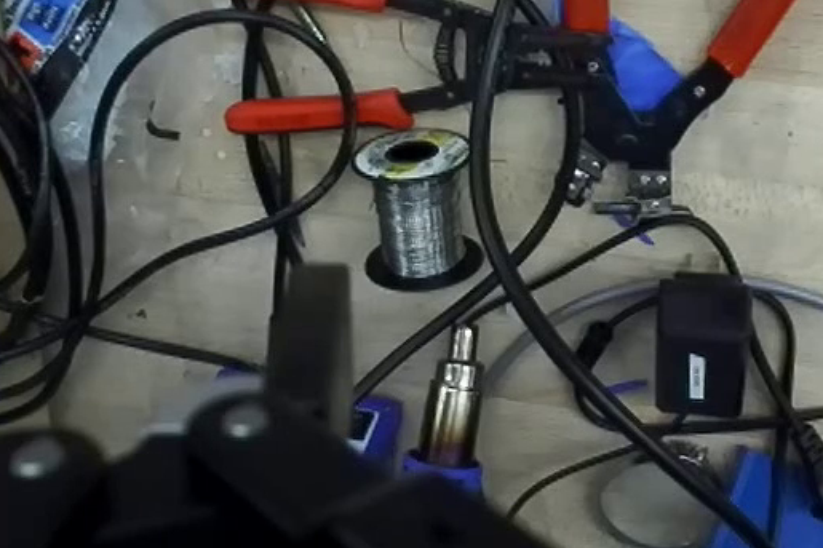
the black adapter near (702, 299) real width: 37 mm
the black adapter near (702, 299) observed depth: 494 mm
